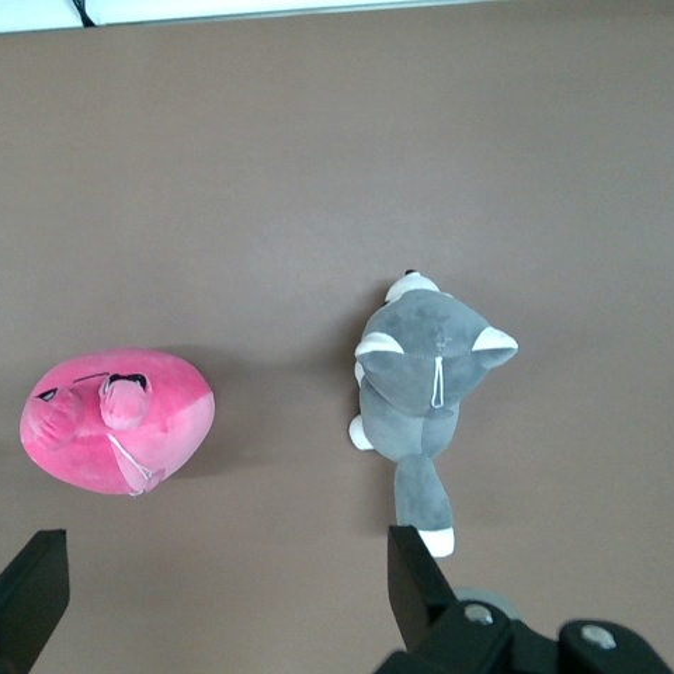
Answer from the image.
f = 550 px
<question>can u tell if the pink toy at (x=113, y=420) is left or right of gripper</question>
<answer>left</answer>
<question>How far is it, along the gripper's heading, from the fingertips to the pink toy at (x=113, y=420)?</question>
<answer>roughly 27.1 centimetres</answer>
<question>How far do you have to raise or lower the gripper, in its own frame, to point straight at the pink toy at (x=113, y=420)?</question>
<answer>3.7 centimetres down</answer>
